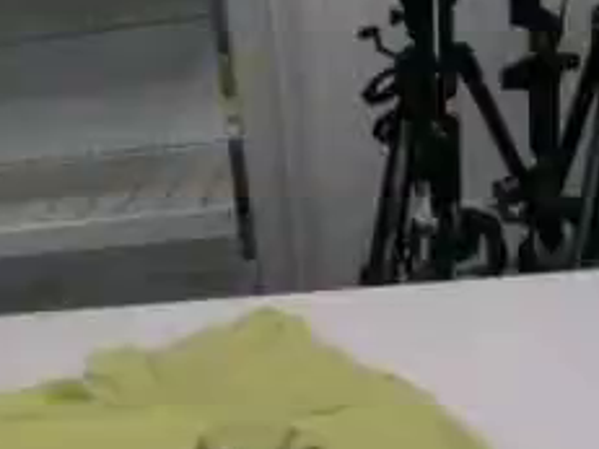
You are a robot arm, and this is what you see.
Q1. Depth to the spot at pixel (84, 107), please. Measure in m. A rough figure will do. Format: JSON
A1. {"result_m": 1.5}

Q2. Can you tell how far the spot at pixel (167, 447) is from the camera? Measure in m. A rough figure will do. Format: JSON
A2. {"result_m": 0.5}

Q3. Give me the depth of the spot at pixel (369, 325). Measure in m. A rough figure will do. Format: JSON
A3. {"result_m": 0.6}

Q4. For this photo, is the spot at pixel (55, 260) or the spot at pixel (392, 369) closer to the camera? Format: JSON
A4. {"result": "spot at pixel (392, 369)"}

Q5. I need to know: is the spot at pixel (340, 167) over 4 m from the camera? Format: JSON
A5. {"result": false}

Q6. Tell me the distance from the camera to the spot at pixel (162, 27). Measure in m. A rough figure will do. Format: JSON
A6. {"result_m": 1.4}

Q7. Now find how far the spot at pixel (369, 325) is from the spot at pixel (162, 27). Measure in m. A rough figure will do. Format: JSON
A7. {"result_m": 1.0}

